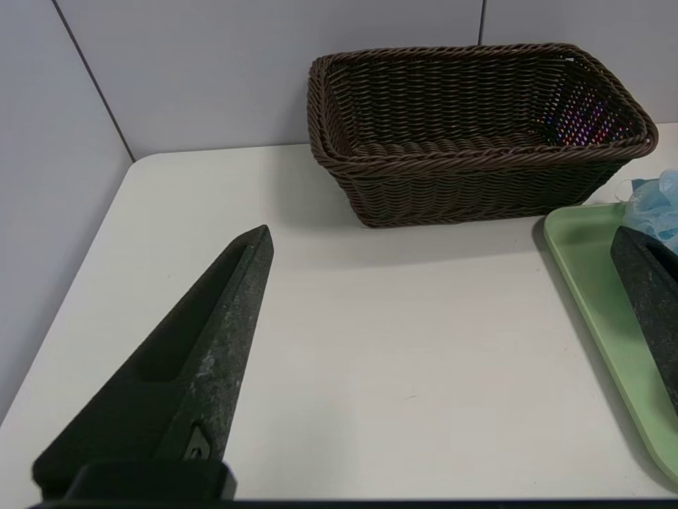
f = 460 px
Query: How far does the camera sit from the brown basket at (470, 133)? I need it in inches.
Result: Around 21.4 inches
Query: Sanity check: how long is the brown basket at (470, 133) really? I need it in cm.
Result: Around 29.5 centimetres
